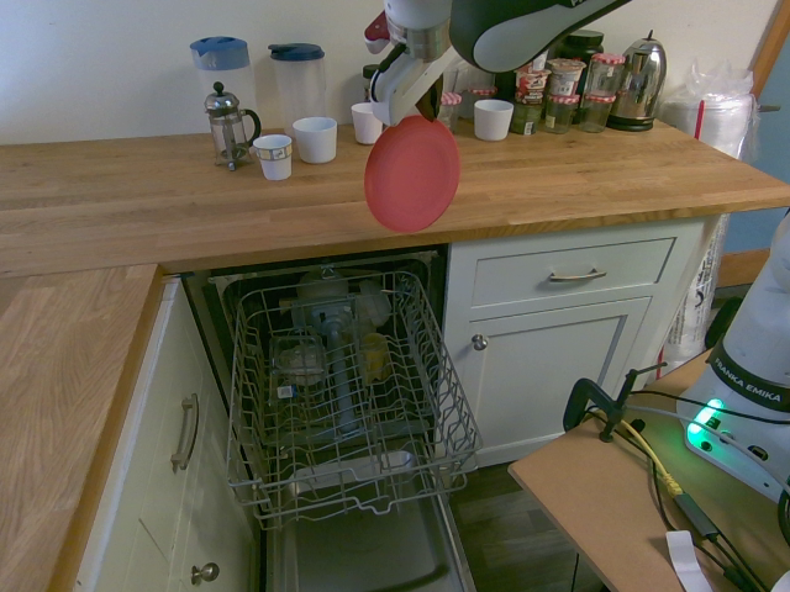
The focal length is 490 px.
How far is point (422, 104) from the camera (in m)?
0.72
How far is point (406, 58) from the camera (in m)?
0.61
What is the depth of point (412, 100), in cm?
66.3
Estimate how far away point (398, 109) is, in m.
0.65
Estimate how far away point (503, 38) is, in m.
0.46
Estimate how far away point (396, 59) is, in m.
0.60
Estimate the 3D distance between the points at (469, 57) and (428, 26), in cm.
10.2
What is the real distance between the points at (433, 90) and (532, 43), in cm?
25.8
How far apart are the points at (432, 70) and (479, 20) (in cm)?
21.0
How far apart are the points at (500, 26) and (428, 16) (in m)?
0.13
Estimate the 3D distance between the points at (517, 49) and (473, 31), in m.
0.05
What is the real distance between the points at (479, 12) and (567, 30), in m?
0.09
